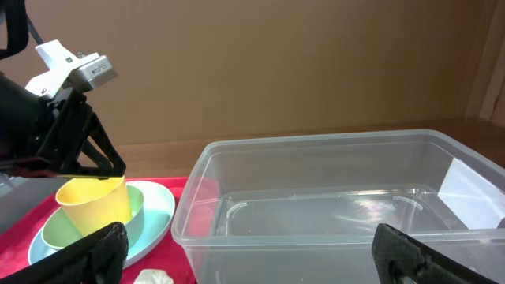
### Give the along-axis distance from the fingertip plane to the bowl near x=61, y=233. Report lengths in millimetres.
162 millimetres ahead.

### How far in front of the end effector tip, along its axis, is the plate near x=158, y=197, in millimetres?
Approximately 250 millimetres.

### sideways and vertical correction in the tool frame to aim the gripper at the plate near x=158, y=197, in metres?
Move the gripper 0.142 metres to the left and 0.172 metres down.

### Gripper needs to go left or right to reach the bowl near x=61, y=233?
It's left for the bowl near x=61, y=233.

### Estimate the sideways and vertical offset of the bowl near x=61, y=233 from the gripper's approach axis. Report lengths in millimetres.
The in-plane displacement from the gripper axis to the bowl near x=61, y=233 amounts to 232 millimetres to the left and 162 millimetres down.

